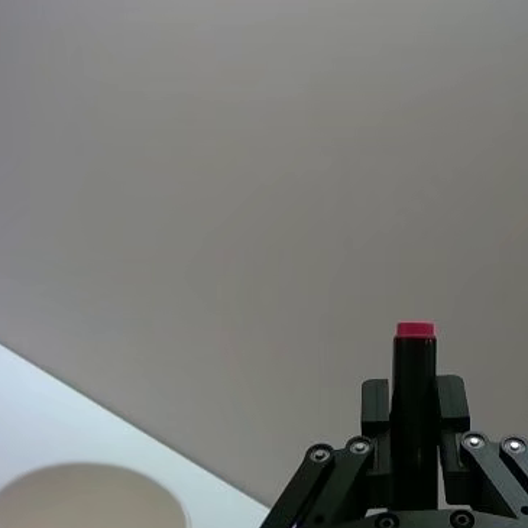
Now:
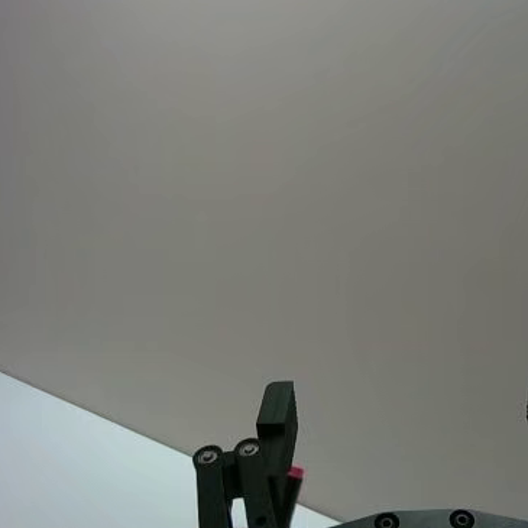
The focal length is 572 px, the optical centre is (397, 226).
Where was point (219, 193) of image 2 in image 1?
[143, 116]
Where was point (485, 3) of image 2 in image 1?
[455, 8]
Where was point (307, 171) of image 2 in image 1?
[242, 120]
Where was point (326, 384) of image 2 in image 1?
[214, 332]
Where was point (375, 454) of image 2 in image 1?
[247, 409]
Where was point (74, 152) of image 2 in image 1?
out of view
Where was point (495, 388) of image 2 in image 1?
[376, 370]
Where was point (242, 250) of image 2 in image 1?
[155, 182]
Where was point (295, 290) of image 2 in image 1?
[203, 234]
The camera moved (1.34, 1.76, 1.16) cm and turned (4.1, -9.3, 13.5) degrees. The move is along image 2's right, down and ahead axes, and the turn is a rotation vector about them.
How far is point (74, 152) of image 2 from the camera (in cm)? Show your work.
Same point in image 1: out of view, so can't triangulate
Estimated depth ≈ 71.1 cm
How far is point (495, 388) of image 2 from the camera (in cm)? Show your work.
Same point in image 1: (376, 370)
Lens distortion: small
With the camera's turn undone = (376, 370) rotated by (-4.1, 9.3, -13.5) degrees = (509, 406)
Disparity in y = 406 − 388 = 18 px
Pixels from centre = 406 − 226 = 180 px
Depth = (focal length × move down − pixels from centre × move ahead) ÷ disparity = (572 × 1.76 − 180 × 1.16) ÷ 18 = (1006.72 − 208.8) ÷ 18 = 797.92 ÷ 18 = 44.3 cm
